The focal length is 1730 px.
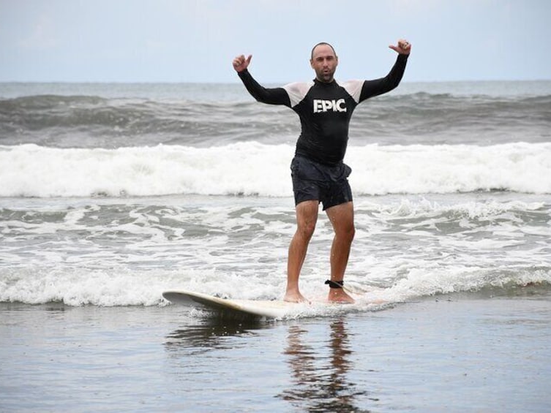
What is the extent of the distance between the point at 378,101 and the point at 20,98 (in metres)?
12.5

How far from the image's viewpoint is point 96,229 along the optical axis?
22745mm

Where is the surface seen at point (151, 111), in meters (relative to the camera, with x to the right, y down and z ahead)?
(-3.79, -2.90, 52.61)

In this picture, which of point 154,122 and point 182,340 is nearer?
point 182,340

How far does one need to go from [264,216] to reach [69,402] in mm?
15367

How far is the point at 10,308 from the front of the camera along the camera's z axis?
48.4 feet

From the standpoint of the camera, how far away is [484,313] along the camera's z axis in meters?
13.7

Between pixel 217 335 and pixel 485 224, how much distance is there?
10.8 meters

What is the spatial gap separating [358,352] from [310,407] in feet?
8.20

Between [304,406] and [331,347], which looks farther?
[331,347]

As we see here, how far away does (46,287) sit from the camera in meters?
15.5

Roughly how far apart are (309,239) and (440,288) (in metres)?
1.90

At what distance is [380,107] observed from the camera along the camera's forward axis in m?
55.6

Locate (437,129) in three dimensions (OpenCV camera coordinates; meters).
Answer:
(4.63, -2.20, 49.42)

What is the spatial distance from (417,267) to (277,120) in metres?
32.3

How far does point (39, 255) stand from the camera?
1934 centimetres

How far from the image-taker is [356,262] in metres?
18.6

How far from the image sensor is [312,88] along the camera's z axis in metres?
14.3

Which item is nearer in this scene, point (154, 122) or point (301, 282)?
point (301, 282)

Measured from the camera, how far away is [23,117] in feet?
171

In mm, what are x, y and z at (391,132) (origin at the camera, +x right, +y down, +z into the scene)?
(3256, -2068, 48267)

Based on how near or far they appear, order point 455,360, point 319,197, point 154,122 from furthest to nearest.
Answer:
point 154,122 > point 319,197 > point 455,360

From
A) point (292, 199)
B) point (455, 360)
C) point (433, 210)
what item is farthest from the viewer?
point (292, 199)
